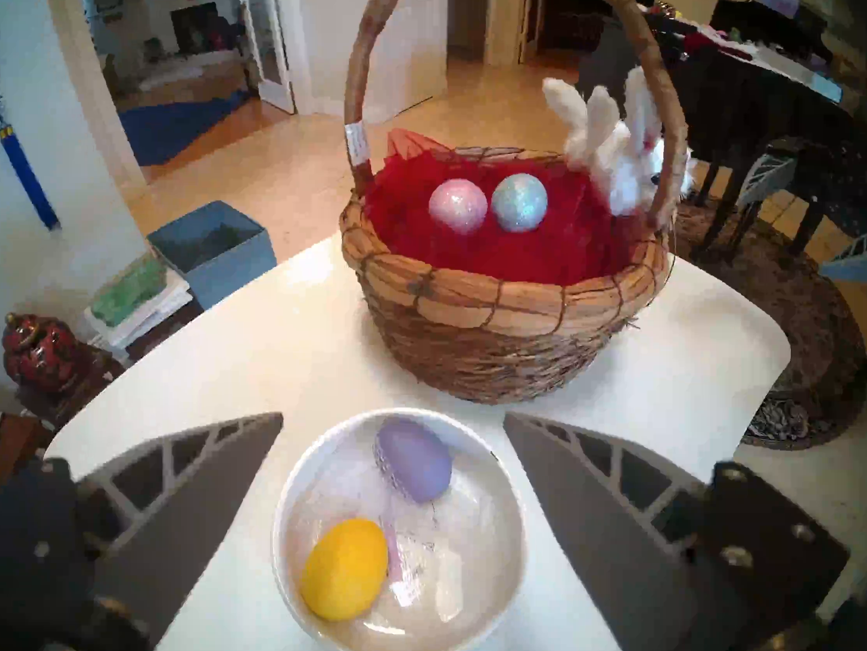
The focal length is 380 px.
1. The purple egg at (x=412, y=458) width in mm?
roughly 54 mm
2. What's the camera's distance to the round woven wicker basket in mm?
roughly 208 mm
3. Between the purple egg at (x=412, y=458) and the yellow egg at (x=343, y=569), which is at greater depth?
the purple egg
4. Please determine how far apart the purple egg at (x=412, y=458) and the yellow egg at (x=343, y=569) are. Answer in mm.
roughly 69 mm
